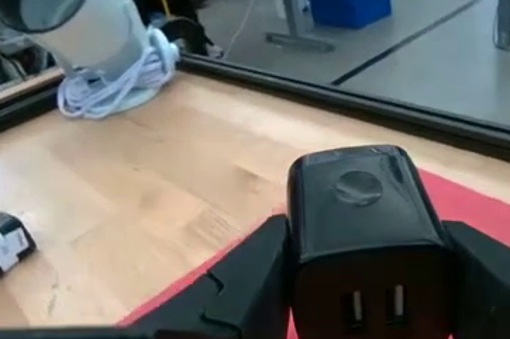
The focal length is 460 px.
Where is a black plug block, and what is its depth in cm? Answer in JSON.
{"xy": [371, 255], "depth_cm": 8.4}
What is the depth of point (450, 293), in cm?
8.9
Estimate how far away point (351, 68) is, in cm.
266.3
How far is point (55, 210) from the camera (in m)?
0.391
